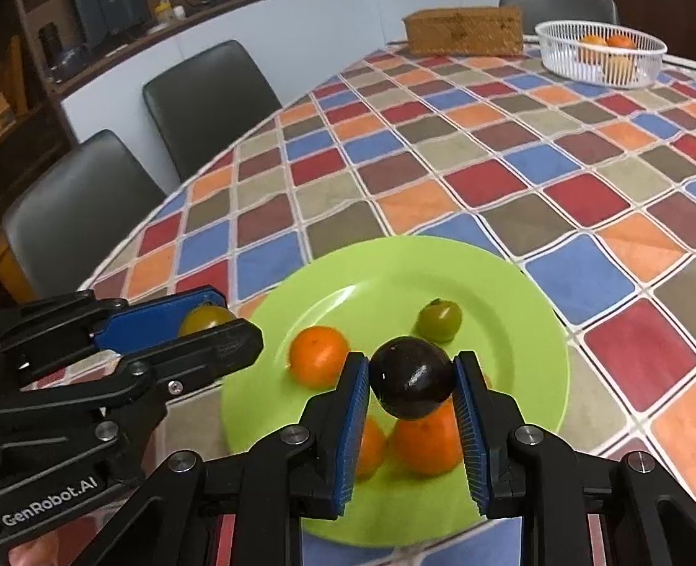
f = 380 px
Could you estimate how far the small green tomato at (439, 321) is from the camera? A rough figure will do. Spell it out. Two hundred twenty-eight millimetres
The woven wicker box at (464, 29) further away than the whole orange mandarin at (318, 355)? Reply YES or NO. YES
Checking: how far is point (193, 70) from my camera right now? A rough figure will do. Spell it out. Eight hundred ninety-eight millimetres
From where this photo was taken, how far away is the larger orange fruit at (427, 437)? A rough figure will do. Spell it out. One hundred seventy-two millimetres
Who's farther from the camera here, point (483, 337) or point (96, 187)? Point (96, 187)
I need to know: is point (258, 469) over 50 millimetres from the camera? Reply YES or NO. YES
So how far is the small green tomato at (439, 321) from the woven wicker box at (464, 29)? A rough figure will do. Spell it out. Seven hundred four millimetres
